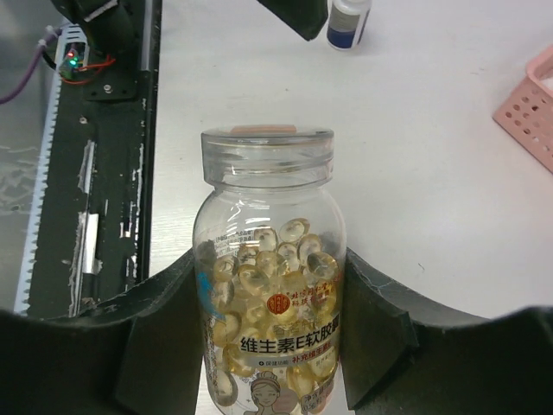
Tell me how far into the scene the spot at <45, 234> sits, measured from the camera. No need to be exact.
381 mm from the camera.
In terms of distance from the camera, by what margin does the spot at <349, 174> exceed the spot at <277, 156>? No need to be exact.
The gap is 334 mm.
Is the spot at <377, 128> less than 200 mm away from where the picture was taken? Reply YES or NO.
NO.
Judge whether the spot at <194, 82> lies more than 290 mm away from the camera. Reply YES or NO.
YES.
How far back from the lens is the spot at <242, 224>? No need to be exact.
Looks like 87 mm.
